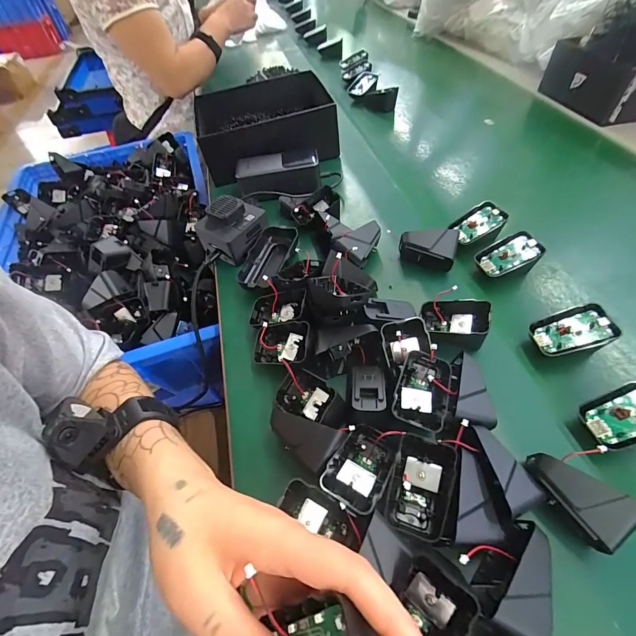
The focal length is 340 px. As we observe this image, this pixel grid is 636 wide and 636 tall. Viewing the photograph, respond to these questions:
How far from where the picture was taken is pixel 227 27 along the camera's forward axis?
3.011 feet

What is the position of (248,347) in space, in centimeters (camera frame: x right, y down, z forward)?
(-7.8, 3.2, 38.2)

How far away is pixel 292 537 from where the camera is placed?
16.1 centimetres

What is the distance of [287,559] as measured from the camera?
0.512ft

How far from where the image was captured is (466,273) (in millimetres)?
439

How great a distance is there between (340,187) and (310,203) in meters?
0.062

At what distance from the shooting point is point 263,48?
1131 millimetres

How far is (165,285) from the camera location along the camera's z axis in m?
0.478

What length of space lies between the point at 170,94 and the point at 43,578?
3.316 ft

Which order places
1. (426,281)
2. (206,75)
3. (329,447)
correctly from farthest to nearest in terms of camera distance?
(206,75), (426,281), (329,447)

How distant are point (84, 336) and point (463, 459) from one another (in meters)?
0.337

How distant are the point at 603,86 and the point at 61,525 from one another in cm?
95.0

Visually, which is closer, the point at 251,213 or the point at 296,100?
the point at 251,213

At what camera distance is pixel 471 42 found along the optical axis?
1003 millimetres

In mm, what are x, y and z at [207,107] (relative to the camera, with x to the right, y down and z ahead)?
(-218, -415, 675)

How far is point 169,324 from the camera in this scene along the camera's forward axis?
1.620 ft

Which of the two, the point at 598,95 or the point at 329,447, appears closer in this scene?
the point at 329,447

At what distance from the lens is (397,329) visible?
334mm

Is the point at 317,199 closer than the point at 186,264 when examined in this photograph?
Yes

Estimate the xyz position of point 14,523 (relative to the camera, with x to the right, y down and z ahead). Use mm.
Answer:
(-153, 104, 173)

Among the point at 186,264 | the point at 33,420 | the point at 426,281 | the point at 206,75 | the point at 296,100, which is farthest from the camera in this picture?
the point at 206,75

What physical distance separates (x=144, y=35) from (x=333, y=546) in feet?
3.341

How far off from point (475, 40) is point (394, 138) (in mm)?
557
